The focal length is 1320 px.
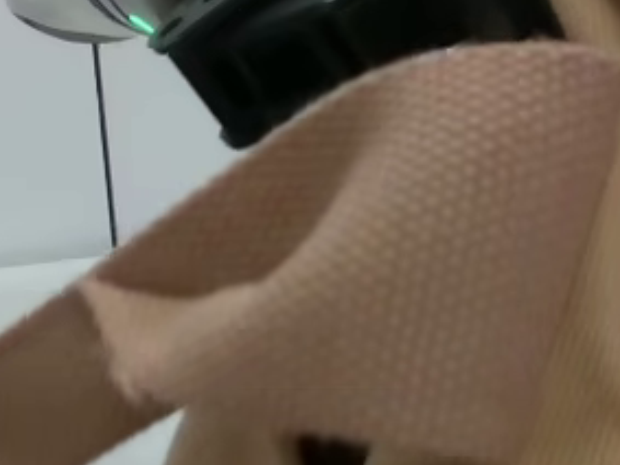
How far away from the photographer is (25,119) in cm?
82.5

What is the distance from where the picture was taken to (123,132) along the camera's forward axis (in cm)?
85.4

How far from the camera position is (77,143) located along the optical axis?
84.1cm

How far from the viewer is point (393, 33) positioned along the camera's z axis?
189mm

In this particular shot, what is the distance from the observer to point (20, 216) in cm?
84.7

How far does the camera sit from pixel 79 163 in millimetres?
846

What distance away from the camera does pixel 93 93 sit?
2.735 ft

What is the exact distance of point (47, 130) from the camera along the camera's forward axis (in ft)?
2.731
